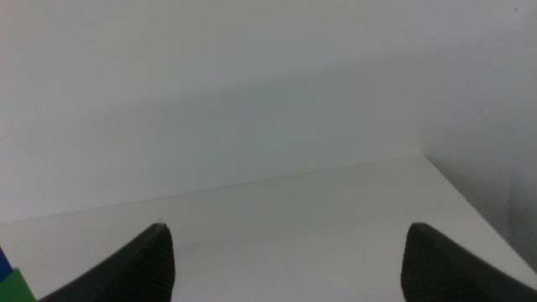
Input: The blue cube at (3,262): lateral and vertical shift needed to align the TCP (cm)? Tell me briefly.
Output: Shift 23.9 cm to the left and 13.6 cm down.
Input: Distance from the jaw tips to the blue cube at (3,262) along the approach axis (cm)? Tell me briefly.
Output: Still 17.7 cm.
